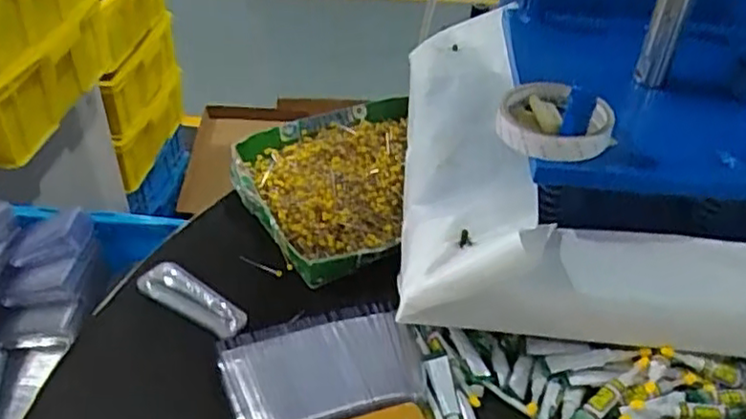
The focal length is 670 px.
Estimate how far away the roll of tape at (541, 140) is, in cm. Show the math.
Edges: (495, 117), (614, 127)
Physical size ≈ 9.1 cm
Size in the image = √((614 − 495)² + (127 − 117)²) = 119 px
Distance from the camera = focal length × physical size ÷ size in the image = 670 × 9.1 ÷ 119 = 51.2 cm
